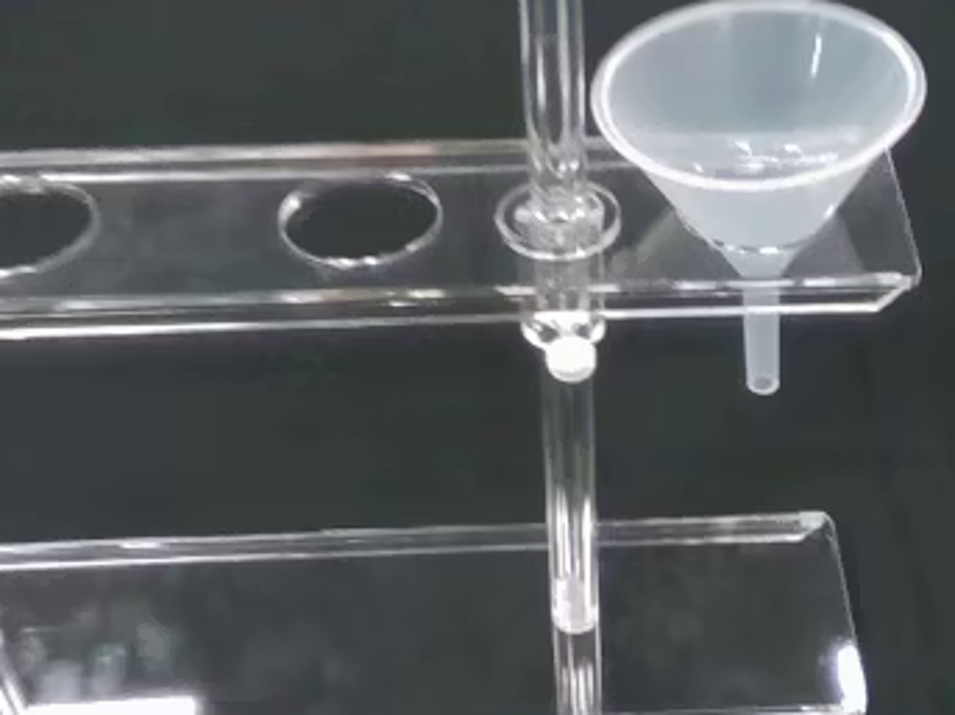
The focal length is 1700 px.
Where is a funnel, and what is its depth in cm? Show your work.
Location: (761, 118)
Edge pixels: (593, 88), (833, 214)
Apparent size = sqrt((833 - 593)^2 + (214 - 88)^2) = 271 px
Physical size ≈ 7.3 cm
Distance = focal length * physical size / apparent size = 1700 * 7.3 / 271 = 45.8 cm
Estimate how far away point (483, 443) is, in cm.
68.1
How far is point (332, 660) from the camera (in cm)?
59.7
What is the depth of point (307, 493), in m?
0.66
